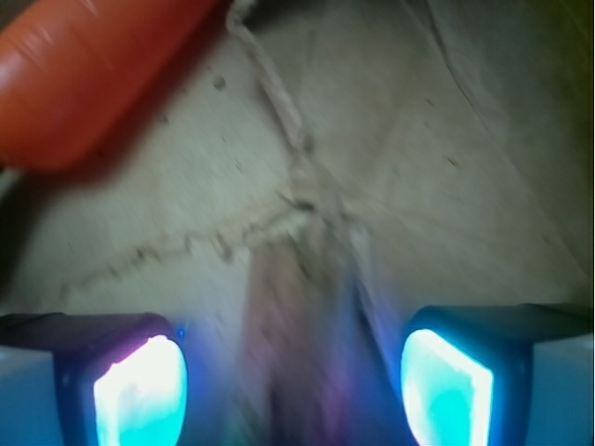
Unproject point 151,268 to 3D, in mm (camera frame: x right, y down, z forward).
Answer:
(-27, 9, 63)

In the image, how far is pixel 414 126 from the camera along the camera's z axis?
0.237 ft

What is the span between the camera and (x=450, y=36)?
0.075 metres

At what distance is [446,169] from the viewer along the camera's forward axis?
71 mm

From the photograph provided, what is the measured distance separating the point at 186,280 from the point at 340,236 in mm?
34

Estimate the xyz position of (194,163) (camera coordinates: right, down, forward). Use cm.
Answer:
(-2.0, -1.4, 6.8)

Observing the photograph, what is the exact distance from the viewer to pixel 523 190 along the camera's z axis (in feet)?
0.235

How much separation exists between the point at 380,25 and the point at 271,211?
56 millimetres

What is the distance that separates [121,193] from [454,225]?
7.4cm

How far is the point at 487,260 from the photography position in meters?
0.068

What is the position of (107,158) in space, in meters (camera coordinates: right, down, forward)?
(-0.039, -0.015, 0.067)

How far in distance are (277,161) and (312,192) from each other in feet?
0.035

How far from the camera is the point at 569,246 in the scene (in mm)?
70

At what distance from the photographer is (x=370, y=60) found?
7.3 centimetres

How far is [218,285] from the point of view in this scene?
6.3cm

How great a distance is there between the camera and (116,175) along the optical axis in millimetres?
66

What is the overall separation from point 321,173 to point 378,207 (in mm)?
15

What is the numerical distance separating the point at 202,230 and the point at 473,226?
61mm
